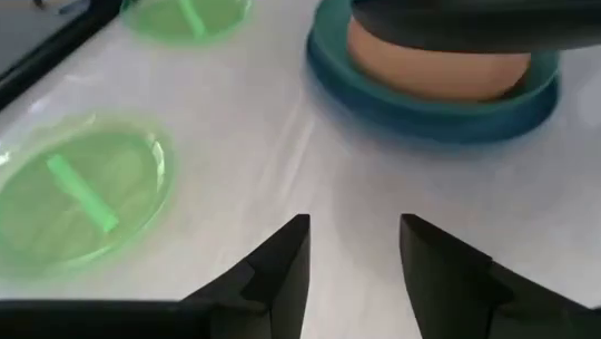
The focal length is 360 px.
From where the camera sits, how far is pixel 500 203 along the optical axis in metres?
0.276

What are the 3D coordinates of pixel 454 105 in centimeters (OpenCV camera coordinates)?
(12.8, -5.3, 29.1)

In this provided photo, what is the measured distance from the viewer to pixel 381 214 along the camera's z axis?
0.899ft

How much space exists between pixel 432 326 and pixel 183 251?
0.214 m

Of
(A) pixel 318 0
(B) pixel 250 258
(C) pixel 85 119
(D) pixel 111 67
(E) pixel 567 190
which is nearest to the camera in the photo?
(B) pixel 250 258

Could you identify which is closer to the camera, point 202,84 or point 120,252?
point 120,252

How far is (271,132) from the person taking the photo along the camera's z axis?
1.071 feet

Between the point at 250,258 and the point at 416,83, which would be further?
the point at 416,83

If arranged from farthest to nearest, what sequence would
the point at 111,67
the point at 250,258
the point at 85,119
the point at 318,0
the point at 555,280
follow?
1. the point at 318,0
2. the point at 111,67
3. the point at 85,119
4. the point at 555,280
5. the point at 250,258

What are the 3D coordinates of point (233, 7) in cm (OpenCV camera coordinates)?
(-8.3, -20.2, 45.1)

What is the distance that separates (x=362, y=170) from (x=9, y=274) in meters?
0.262

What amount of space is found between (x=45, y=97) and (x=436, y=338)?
16.03 inches

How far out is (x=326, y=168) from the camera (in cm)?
30.1

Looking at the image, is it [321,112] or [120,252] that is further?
[321,112]

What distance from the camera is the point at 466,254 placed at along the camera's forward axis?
76 millimetres

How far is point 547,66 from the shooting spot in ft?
1.022

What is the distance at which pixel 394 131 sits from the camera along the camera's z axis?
0.307 meters

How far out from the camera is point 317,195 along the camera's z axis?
11.23 inches

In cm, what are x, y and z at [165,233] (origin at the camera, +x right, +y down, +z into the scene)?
(-9.9, 4.7, 26.9)

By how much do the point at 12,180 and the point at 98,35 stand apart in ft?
0.655

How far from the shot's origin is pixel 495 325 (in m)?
0.056

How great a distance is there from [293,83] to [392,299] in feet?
0.744

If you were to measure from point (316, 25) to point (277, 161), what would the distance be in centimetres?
15.3
